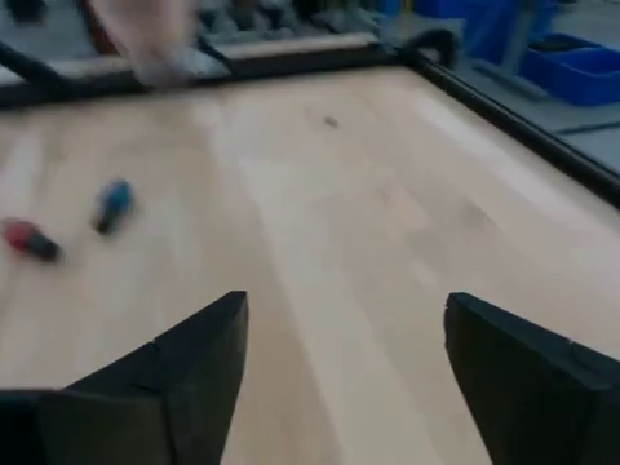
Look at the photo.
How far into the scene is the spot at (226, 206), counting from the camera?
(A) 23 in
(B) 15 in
B
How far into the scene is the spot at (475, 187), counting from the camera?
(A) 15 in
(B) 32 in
A
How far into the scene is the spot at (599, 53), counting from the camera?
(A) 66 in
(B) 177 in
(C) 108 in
C
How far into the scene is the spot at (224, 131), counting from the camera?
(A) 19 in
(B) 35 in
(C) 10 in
A
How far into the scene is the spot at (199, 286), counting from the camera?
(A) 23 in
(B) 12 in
B
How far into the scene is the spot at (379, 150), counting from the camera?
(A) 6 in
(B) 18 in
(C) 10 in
B
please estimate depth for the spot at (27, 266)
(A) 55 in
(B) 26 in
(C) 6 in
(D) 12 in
D
